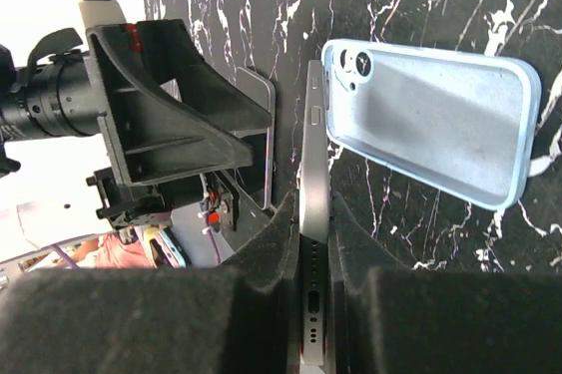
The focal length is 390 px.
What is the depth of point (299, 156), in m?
0.36
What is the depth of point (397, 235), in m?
0.28
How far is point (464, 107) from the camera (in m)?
0.21
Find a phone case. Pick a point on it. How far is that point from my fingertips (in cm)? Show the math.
Where the fingertips would meet: pixel (316, 200), depth ≈ 14.9 cm
Phone case: pixel (444, 117), depth ≈ 22.0 cm
Forward = object depth - fingertip depth = 22.0 - 14.9 = 7.1 cm
Right of the fingertips ≈ 7.2 cm
Down from the fingertips ≈ -3.7 cm
Total distance = sqrt(forward^2 + right^2 + down^2) = sqrt(7.1^2 + 7.2^2 + (-3.7)^2) = 10.8 cm
